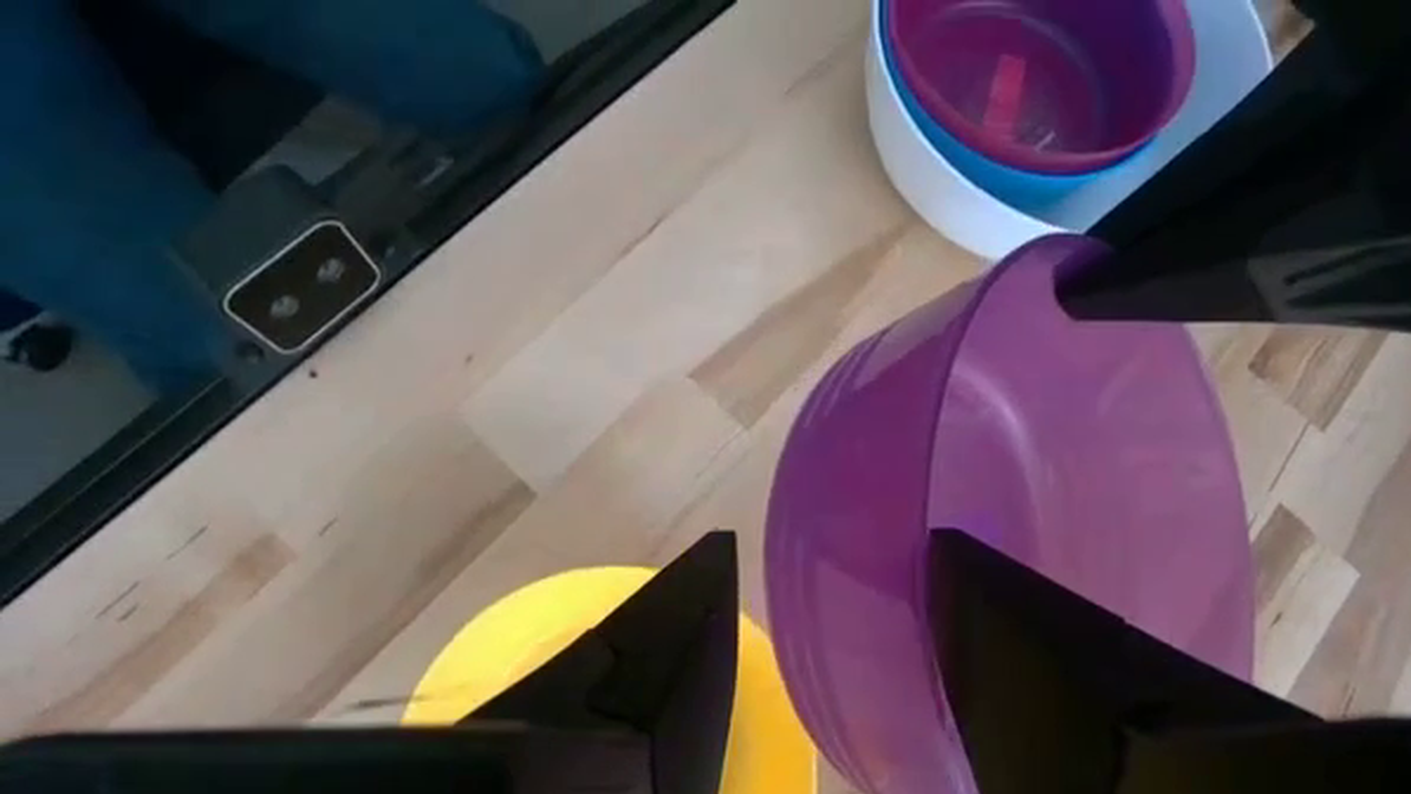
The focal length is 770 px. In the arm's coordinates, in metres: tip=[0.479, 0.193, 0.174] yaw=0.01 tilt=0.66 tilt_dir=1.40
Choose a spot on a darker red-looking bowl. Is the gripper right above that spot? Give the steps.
Darker red-looking bowl: pixel (1036, 67)
Going straight down, the gripper lands at: (839, 563)
Gap right in the picture ≈ 0.127 m
Gap up in the picture ≈ 0.238 m
Picture right, in the arm's axes = (cos(yaw), sin(yaw)) = (cos(0.01), sin(0.01)) = (1.000, 0.010)
Picture up, in the arm's axes = (-sin(yaw), cos(yaw)) = (-0.010, 1.000)
Move = gap right × picture right + gap up × picture up = 0.127 × (1.000, 0.010) + 0.238 × (-0.010, 1.000) = (0.125, 0.239) m
Goal = tip + move = (0.479, 0.193) + (0.125, 0.239) = (0.604, 0.432) m
Distance to move = √(0.125² + 0.239²) = 0.270 m
Lined up (within 0.02 m)? 0.270 ≥ 0.02, so no
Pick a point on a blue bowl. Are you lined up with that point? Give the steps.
Blue bowl: pixel (948, 138)
Going straight down, the gripper lands at: (839, 563)
Gap right in the picture ≈ 0.072 m
Gap up in the picture ≈ 0.172 m
Picture right, in the arm's axes = (cos(yaw), sin(yaw)) = (cos(0.01), sin(0.01)) = (1.000, 0.010)
Picture up, in the arm's axes = (-sin(yaw), cos(yaw)) = (-0.010, 1.000)
Move = gap right × picture right + gap up × picture up = 0.072 × (1.000, 0.010) + 0.172 × (-0.010, 1.000) = (0.070, 0.173) m
Goal = tip + move = (0.479, 0.193) + (0.070, 0.173) = (0.549, 0.366) m
Distance to move = √(0.070² + 0.173²) = 0.187 m
Lined up (within 0.02 m)? 0.187 ≥ 0.02, so no
